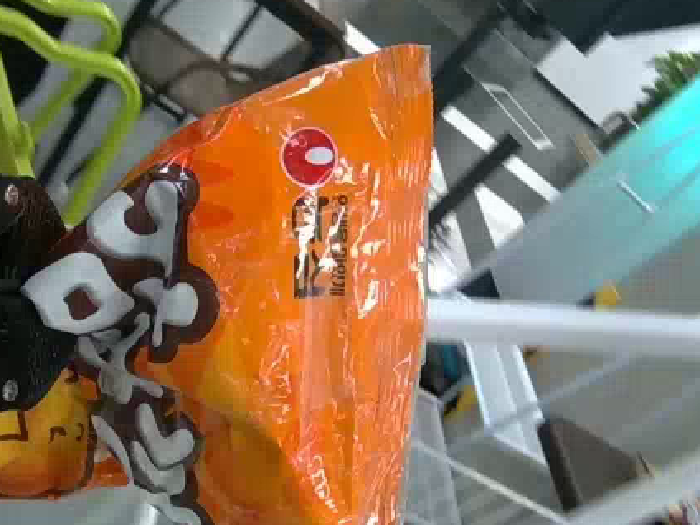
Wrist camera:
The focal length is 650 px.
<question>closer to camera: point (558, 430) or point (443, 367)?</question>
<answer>I'd say point (558, 430).</answer>
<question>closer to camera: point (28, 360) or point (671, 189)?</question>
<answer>I'd say point (28, 360).</answer>
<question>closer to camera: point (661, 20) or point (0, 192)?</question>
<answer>I'd say point (0, 192).</answer>
